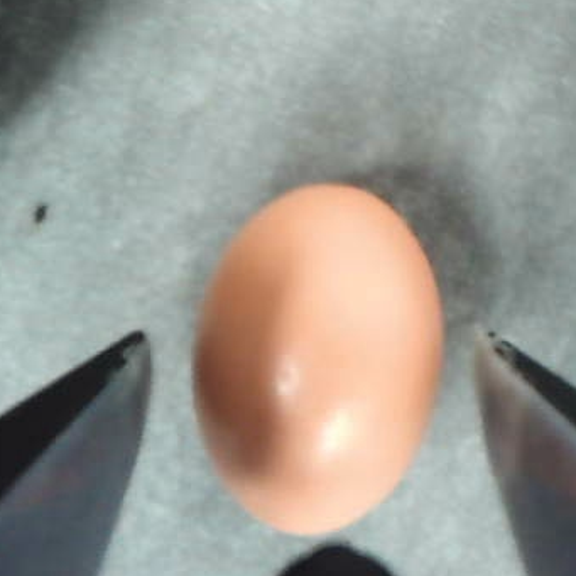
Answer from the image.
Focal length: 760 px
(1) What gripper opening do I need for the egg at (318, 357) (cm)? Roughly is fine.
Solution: 4
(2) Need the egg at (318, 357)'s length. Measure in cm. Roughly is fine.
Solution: 6
